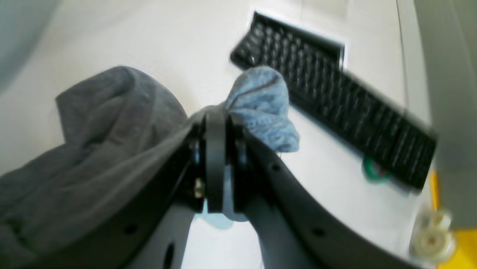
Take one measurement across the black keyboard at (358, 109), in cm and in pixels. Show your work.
Real size ≈ 44.6 cm
Opposite edges: (248, 31), (431, 161)
Size in pixels = √((431 − 248)² + (161 − 31)²) = 224 px
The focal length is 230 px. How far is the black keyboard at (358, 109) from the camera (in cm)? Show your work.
Depth = focal length × real size ÷ size in pixels = 230 × 44.6 ÷ 224 = 45.8 cm
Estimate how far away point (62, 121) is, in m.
0.33
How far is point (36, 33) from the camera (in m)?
0.37
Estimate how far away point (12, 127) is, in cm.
32.7
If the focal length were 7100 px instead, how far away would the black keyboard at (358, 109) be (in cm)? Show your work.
Depth = focal length × real size ÷ size in pixels = 7100 × 44.6 ÷ 224 = 1413.7 cm
